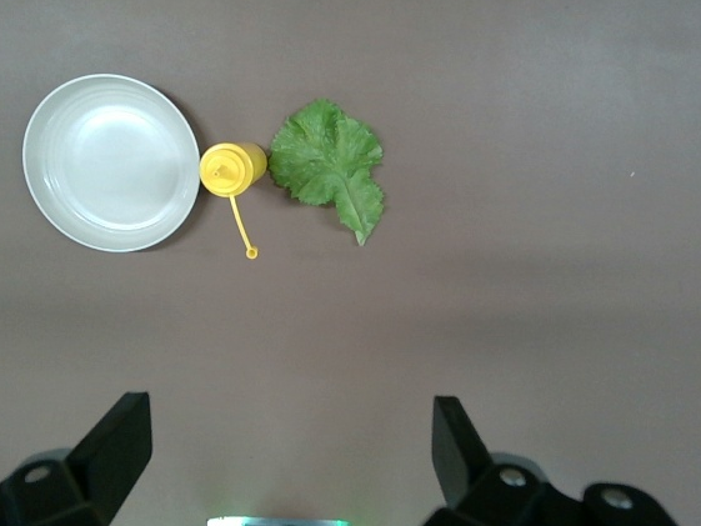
In this image, is the leaf at (326, 153) narrower than 19 cm?

Yes

Could you tell me how far apart the leaf at (326, 153) and the yellow squeeze bottle at (231, 166) really are (centimeters)?

16

Camera distance of the leaf at (326, 153) (centimeters)?

55

